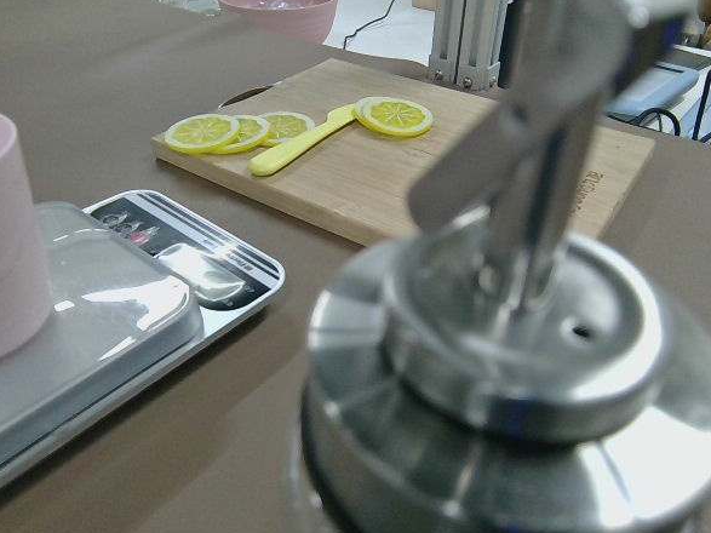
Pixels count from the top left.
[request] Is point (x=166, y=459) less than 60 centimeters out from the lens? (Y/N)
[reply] Y
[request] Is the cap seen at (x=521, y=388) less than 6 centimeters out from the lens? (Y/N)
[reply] N
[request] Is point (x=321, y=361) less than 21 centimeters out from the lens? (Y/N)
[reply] Y
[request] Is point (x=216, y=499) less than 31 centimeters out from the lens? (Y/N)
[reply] Y
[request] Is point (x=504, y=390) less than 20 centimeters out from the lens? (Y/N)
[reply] Y
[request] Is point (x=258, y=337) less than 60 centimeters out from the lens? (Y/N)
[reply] Y
